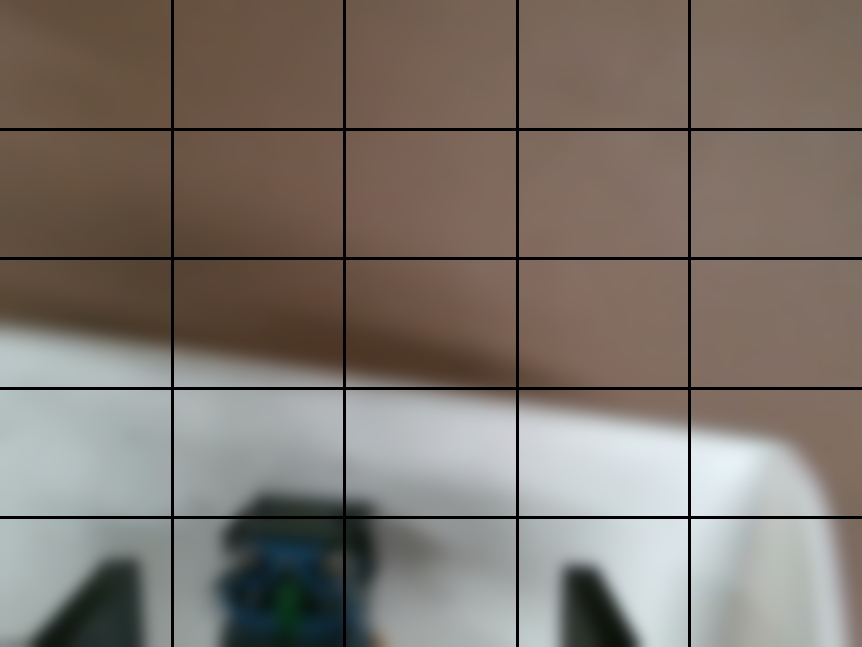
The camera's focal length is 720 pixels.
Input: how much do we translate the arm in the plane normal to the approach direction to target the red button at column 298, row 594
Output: 1.5 centimetres left and 1.1 centimetres down should do it.
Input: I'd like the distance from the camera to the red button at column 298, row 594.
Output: Depth: 17.9 centimetres.
